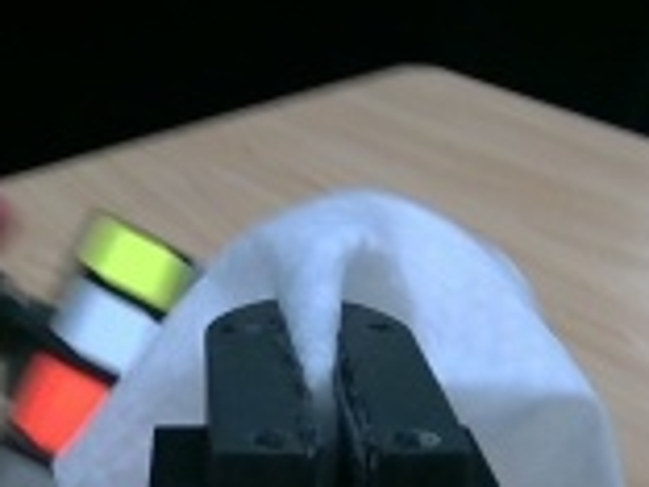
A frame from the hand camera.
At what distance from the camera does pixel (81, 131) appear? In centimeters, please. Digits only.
113.8
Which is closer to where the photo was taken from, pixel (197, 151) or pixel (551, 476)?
pixel (551, 476)
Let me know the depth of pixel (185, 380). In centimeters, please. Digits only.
10.9
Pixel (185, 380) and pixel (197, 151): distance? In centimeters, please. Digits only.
43.6
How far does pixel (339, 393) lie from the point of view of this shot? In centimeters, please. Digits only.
8.9
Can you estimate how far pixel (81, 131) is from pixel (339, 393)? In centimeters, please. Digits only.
110.5
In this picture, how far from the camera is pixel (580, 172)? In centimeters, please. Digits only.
51.5
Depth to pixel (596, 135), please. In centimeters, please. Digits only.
56.3
